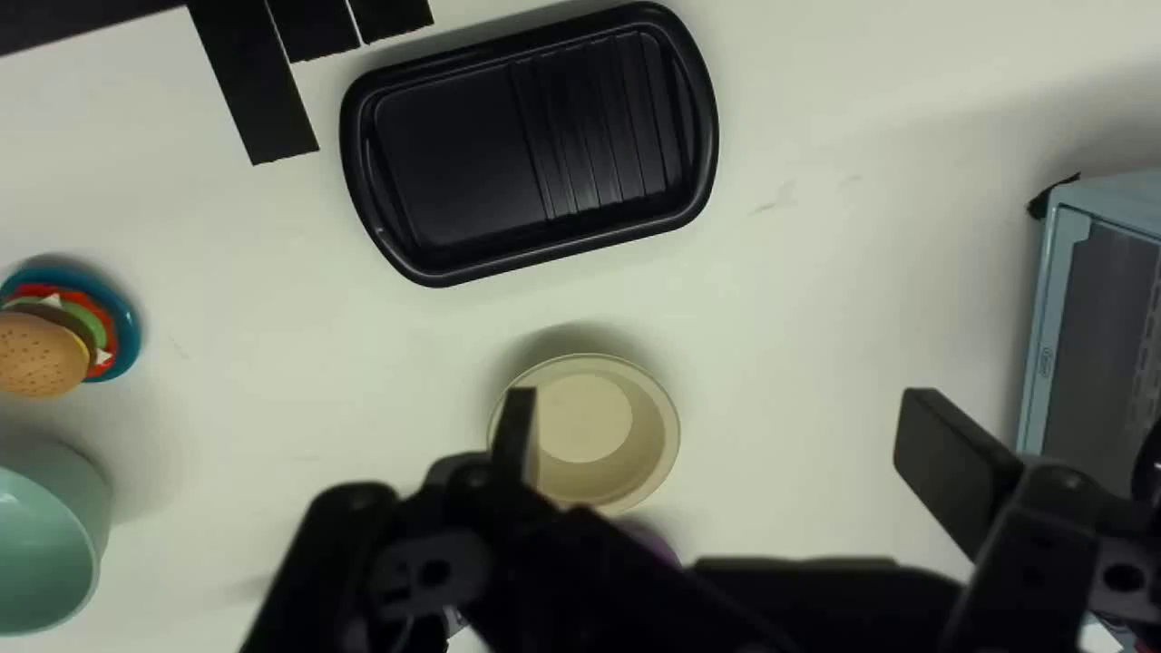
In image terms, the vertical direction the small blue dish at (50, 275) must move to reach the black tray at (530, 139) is up.
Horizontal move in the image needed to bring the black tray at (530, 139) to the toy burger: left.
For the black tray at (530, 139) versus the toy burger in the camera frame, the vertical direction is up.
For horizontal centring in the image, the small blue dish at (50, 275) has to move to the right.
